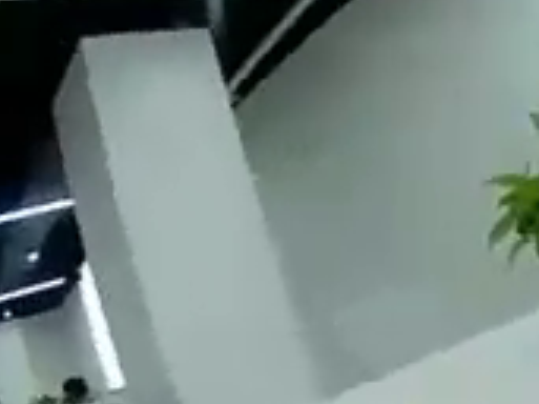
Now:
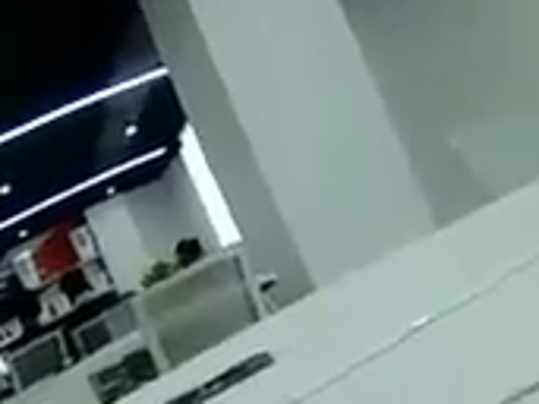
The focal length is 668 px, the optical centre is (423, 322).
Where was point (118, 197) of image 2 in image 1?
[13, 321]
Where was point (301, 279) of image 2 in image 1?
out of view
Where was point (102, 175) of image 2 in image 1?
[0, 296]
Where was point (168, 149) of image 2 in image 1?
[66, 281]
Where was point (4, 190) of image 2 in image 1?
out of view
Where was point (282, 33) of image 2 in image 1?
[187, 184]
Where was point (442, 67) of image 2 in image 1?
[340, 235]
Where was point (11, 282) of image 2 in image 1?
out of view
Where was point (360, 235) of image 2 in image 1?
[243, 397]
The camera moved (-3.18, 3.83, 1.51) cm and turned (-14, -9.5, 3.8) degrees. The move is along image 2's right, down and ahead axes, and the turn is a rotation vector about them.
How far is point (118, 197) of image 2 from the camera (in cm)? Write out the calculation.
Same point in image 1: (13, 321)
Lens distortion: too large to triangulate
Depth: about 499.2 cm
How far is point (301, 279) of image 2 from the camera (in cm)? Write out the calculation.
Same point in image 1: out of view, so can't triangulate
Depth: about 282.5 cm
